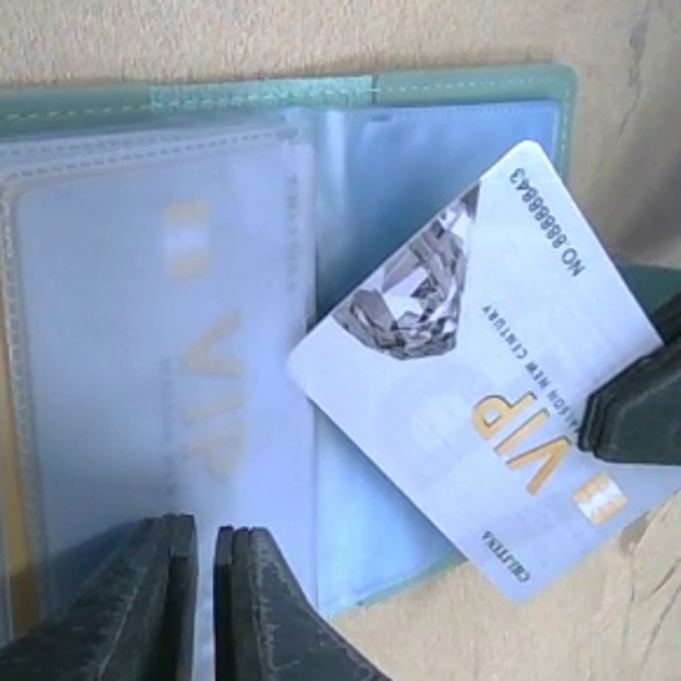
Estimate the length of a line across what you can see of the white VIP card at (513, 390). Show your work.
True size ≈ 5.4 cm
Opposite edges: (402, 488), (629, 289)
Size in the image = sqrt((629 - 402)^2 + (488 - 289)^2) = 302 px
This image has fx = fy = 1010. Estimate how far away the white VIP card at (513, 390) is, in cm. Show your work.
Distance from the camera = focal length * true size / size in the image = 1010 * 5.4 / 302 = 18.1 cm
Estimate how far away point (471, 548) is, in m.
0.198
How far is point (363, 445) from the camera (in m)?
0.178
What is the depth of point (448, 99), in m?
0.190
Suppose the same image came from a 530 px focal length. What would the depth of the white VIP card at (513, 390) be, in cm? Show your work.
Distance from the camera = focal length * true size / size in the image = 530 * 5.4 / 302 = 9.5 cm
